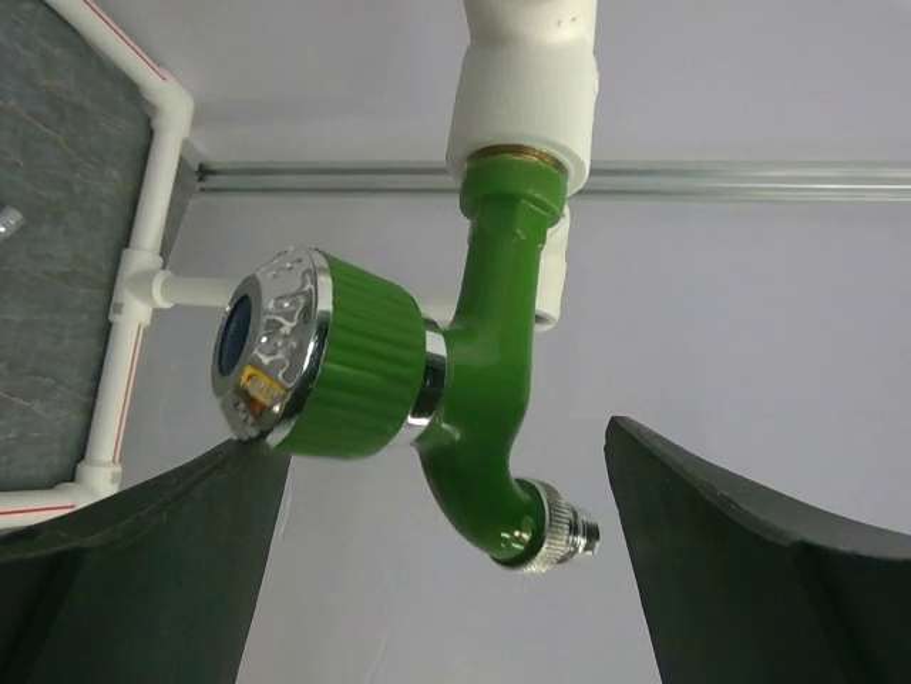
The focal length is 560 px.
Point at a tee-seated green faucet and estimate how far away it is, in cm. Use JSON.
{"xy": [330, 364], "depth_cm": 9.5}
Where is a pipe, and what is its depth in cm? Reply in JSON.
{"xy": [168, 99], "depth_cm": 52.3}
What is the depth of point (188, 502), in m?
0.091
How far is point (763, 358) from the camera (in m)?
0.501
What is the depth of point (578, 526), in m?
0.143
